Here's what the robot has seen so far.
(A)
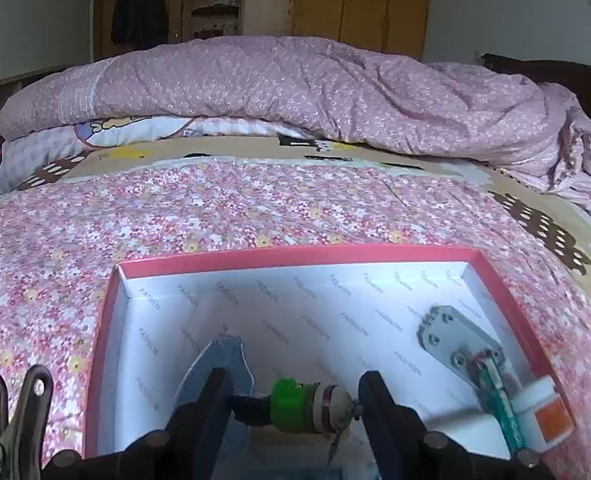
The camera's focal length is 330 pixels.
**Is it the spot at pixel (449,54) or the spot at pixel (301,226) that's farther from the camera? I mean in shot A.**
spot at pixel (449,54)

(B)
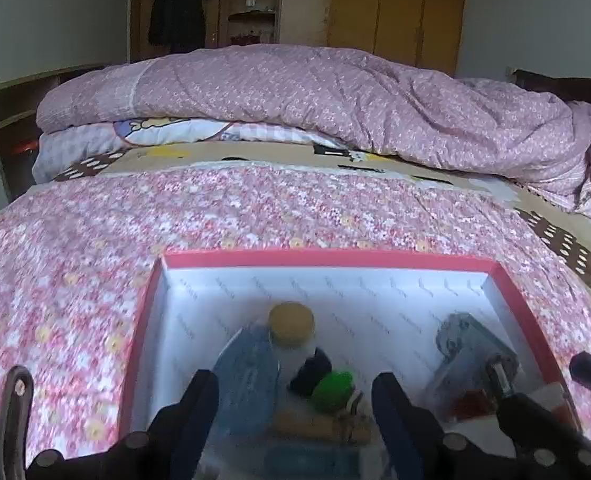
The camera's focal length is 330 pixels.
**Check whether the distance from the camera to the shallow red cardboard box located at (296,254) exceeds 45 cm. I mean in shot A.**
no

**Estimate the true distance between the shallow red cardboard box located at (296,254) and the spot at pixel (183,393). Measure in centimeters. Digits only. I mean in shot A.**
11.8

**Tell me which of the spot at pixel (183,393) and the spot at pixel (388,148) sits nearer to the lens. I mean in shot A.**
spot at pixel (183,393)

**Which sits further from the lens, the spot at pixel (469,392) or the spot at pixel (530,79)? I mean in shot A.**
spot at pixel (530,79)

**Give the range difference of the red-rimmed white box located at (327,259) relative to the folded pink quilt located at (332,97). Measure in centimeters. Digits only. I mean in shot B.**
-40.4

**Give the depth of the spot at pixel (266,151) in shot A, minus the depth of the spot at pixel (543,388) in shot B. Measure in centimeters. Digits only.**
43.1

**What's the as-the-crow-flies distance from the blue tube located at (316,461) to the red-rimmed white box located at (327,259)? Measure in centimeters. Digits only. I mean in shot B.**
14.0

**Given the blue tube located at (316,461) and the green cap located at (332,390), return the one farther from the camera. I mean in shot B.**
green cap

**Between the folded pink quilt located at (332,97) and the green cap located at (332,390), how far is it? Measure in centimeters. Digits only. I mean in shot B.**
62.0

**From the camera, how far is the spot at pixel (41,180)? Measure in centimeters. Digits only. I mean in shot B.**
61.6

